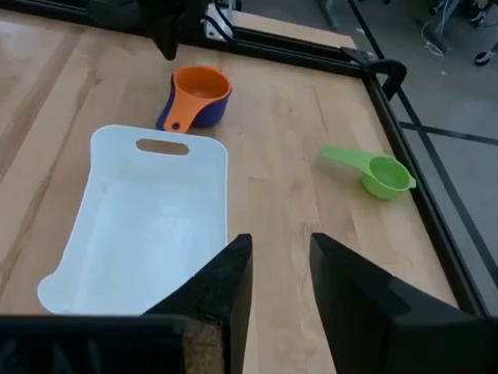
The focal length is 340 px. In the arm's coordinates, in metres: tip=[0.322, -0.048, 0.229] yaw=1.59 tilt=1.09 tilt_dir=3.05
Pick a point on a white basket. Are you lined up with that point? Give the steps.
White basket: pixel (149, 228)
Going straight down, the gripper lands: below the picture
Error right in the picture: about -0.072 m
Error up in the picture: about 0.152 m
Picture right, in the arm's axes = (cos(yaw), sin(yaw)) = (cos(1.59), sin(1.59)) = (-0.019, 1.000)
Picture up, in the arm's axes = (-sin(yaw), cos(yaw)) = (-1.000, -0.019)
Move = error right * picture right + error up * picture up = -0.072 * (-0.019, 1.000) + 0.152 * (-1.000, -0.019) = (-0.151, -0.075) m
Goal = tip + move = (0.322, -0.048) + (-0.151, -0.075) = (0.171, -0.123) m
Distance to move = sqrt((-0.151)^2 + (-0.075)^2) = 0.169 m
Lined up (within 0.02 m)? 0.169 >= 0.02, so no
